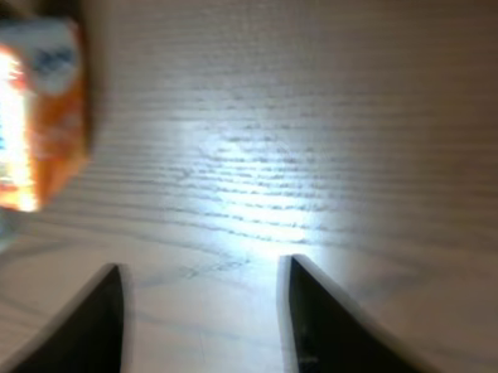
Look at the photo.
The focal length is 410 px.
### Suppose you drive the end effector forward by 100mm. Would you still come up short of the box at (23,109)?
No

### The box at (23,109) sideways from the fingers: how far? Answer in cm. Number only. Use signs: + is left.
+6.8

